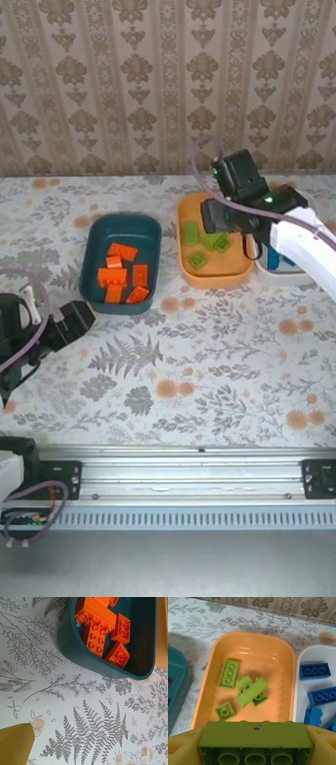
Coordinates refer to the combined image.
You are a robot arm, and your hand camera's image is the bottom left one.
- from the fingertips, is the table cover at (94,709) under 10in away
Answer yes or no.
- yes
